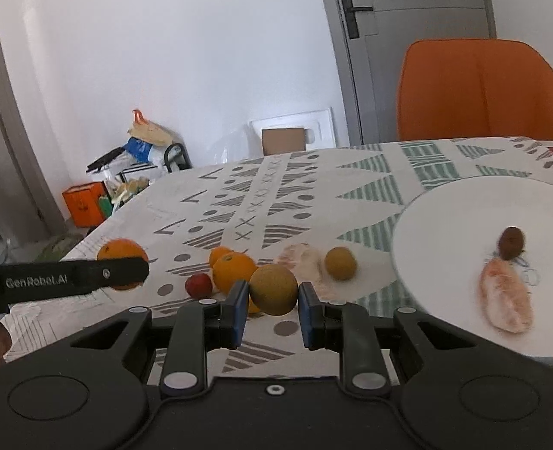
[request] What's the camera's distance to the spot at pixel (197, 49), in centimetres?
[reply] I'd say 159.3cm.
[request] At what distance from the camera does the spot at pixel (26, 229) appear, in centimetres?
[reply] Roughly 230.2cm.
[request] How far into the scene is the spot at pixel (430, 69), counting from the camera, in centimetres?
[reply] The spot at pixel (430, 69) sits about 60.4cm away.
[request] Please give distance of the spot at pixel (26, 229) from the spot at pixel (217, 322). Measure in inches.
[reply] Somewhere around 124.8in.
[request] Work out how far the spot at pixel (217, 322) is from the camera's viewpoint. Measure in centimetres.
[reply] Roughly 9.6cm.
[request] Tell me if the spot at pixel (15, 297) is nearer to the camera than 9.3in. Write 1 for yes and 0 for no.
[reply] 1
